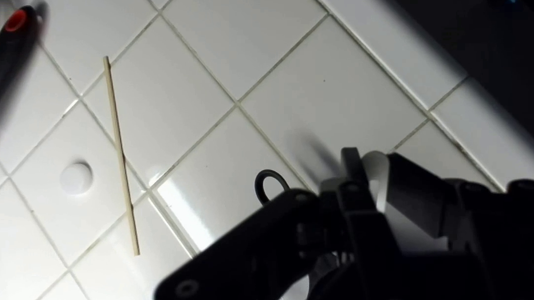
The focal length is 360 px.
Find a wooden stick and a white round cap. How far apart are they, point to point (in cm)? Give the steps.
Wooden stick: at (107, 63), depth: about 33.4 cm
White round cap: at (77, 176), depth: about 33.4 cm
Gap across the image: about 10.9 cm
Depth gap = 33.4 - 33.4 = 0.0 cm
Distance = sqrt(gap across the image^2 + depth gap^2) = sqrt(10.9^2 + 0.0^2) = 10.9 cm
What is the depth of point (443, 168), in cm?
25.8
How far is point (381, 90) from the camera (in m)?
0.271
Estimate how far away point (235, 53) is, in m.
0.302
